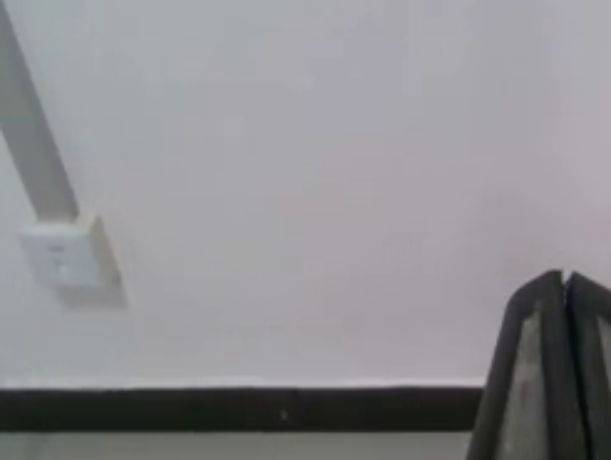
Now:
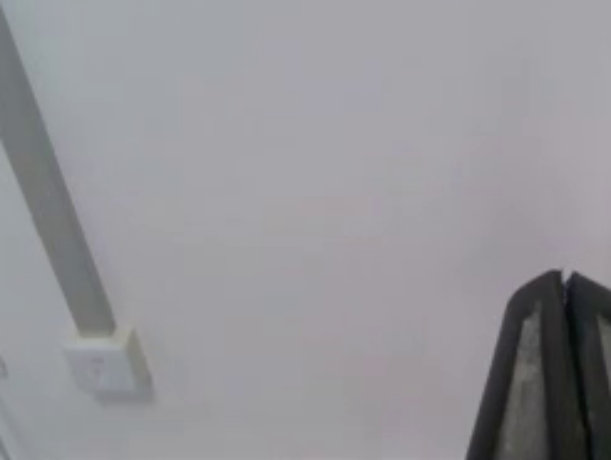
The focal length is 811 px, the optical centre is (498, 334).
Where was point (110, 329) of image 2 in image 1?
[72, 214]
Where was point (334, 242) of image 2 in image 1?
[319, 106]
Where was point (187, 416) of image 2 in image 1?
[161, 322]
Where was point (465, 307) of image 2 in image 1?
[467, 187]
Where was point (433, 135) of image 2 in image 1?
out of view
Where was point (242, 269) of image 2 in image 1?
[217, 140]
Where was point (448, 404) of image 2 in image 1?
[449, 308]
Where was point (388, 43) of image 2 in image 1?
out of view
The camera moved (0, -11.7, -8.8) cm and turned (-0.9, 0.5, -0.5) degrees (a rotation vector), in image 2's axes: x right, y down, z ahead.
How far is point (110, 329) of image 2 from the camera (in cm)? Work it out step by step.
Match in image 1: (72, 214)
Lens distortion: small
Without the rotation = (72, 214) rotated by (0.9, -0.5, 0.5) degrees = (63, 197)
Disparity in y = 197 - 329 = -132 px
Pixels from centre = 197 - 334 = -137 px
Depth = (focal length · move down - pixels from centre · move ahead) / disparity = (811 · (-11.7) - (-137) · (-8.8)) / (-132) = (-9488.7 - 1205.6) / (-132) = -10694.3 / (-132) = 81.0 cm
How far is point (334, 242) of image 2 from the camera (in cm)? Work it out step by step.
Match in image 1: (319, 106)
Lens distortion: small
Without the rotation = (319, 106) rotated by (0.9, -0.5, 0.5) degrees = (313, 90)
Disparity in y = 90 - 242 = -152 px
Pixels from centre = 90 - 334 = -244 px
Depth = (focal length · move down - pixels from centre · move ahead) / disparity = (811 · (-11.7) - (-244) · (-8.8)) / (-152) = (-9488.7 - 2147.2) / (-152) = -11635.9 / (-152) = 76.6 cm
